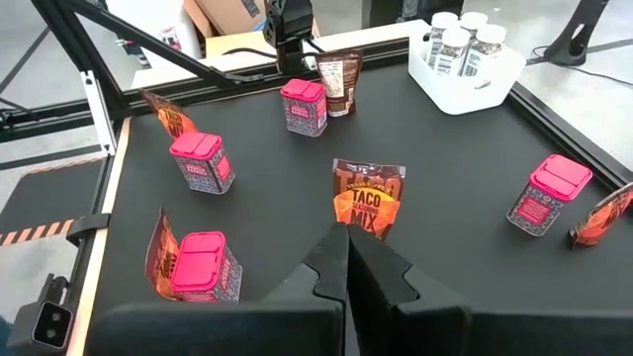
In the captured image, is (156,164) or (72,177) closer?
(156,164)

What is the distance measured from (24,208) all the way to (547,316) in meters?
2.018

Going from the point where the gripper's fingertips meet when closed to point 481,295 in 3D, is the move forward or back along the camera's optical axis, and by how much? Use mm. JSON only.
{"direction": "forward", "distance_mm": 259}

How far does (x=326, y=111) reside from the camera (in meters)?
0.599

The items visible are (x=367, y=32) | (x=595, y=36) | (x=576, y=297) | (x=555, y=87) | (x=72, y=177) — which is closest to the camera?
(x=576, y=297)

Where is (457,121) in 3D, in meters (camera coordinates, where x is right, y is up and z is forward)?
(0.249, 0.103, 0.571)

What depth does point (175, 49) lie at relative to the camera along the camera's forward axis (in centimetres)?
58.8

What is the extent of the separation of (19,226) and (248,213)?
156.2 cm

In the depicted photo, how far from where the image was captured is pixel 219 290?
0.333 meters

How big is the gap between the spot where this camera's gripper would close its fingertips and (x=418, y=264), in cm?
32.3

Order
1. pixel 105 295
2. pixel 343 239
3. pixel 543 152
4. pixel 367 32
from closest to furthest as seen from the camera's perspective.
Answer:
pixel 343 239 → pixel 105 295 → pixel 543 152 → pixel 367 32

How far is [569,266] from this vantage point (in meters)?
0.383

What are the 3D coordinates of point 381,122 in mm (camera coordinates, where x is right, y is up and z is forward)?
(115, 103, 583)

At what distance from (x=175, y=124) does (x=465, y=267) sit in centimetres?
46.8

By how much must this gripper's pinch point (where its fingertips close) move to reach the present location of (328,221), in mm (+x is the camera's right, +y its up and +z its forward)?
(4, -41, 341)

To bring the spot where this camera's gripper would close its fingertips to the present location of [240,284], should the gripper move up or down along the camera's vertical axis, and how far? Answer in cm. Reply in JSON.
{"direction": "down", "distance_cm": 11.2}

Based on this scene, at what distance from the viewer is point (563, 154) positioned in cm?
49.9

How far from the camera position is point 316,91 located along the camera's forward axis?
0.518 metres

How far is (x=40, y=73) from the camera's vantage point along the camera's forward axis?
8.111 ft

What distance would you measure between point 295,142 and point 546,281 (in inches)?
15.96

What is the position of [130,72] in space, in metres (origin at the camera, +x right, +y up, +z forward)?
(-1.389, 0.784, 2.345)

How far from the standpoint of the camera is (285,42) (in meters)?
0.606

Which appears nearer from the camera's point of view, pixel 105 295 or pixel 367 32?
pixel 105 295

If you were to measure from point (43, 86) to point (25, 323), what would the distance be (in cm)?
276.6

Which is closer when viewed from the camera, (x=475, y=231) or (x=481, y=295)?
(x=481, y=295)

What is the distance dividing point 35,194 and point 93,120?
1320 mm

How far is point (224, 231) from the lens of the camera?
44.9cm
